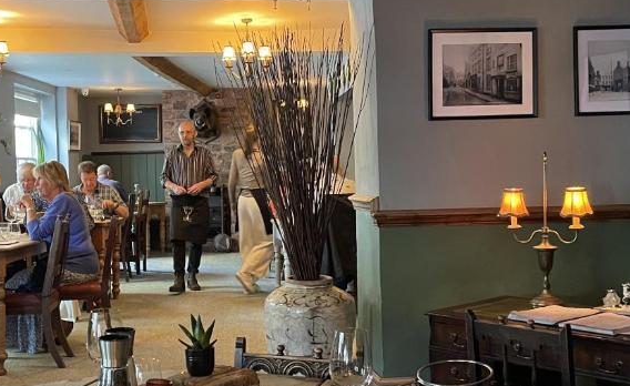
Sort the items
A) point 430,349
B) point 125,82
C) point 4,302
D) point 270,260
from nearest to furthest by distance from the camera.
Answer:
point 430,349 → point 4,302 → point 270,260 → point 125,82

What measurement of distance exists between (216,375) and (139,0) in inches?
192

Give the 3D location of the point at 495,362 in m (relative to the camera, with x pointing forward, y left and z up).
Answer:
(3.03, -0.66, -0.62)

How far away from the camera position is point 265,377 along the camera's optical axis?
2255 millimetres

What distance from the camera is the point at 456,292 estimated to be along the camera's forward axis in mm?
4020

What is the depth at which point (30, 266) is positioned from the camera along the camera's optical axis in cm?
545

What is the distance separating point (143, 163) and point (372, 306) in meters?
9.63

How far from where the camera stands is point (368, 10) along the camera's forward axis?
400 centimetres

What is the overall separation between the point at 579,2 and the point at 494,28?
45 centimetres

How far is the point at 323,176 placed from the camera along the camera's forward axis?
3668mm

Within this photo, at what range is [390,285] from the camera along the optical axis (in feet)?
13.0

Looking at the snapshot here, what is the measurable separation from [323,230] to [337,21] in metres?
4.20

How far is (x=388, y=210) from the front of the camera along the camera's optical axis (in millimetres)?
3955

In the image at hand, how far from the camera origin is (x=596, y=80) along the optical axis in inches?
158

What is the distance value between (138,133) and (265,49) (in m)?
7.24

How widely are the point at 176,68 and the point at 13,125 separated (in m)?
2.41

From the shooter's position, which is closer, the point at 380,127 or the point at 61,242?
the point at 380,127

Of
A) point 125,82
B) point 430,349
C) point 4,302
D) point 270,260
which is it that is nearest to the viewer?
point 430,349

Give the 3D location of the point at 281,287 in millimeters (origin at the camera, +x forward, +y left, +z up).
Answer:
(3700, 158, -433)

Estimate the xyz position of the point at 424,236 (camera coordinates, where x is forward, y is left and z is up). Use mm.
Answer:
(3980, -533, -212)

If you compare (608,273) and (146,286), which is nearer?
(608,273)

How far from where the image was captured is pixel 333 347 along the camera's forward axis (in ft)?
6.38

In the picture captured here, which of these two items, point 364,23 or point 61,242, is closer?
point 364,23
